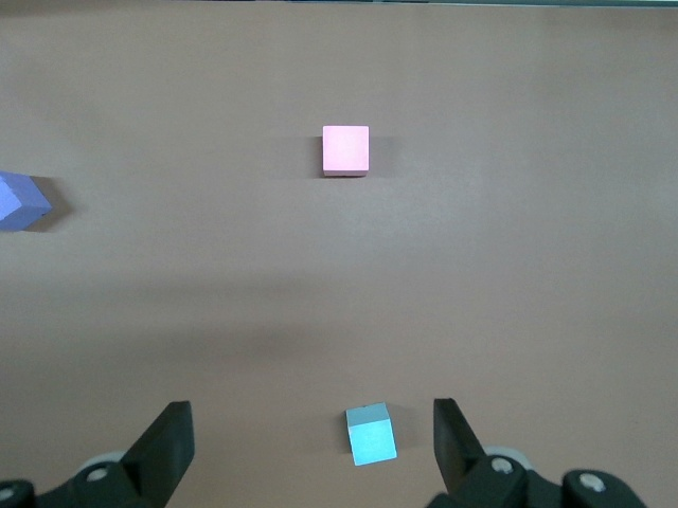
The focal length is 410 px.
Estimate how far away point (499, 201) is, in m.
0.620
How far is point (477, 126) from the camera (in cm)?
61.3
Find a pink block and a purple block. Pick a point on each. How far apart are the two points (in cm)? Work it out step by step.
Pink block: pixel (344, 142), depth ≈ 55.4 cm
Purple block: pixel (24, 203), depth ≈ 54.8 cm
Difference in the image plane ≈ 44.0 cm
Depth difference = 55.4 - 54.8 = 0.6 cm
Straight-line distance = √(difference in the image plane² + depth difference²) = √(44.0² + 0.6²) = 44.0 cm
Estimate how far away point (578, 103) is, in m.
0.614
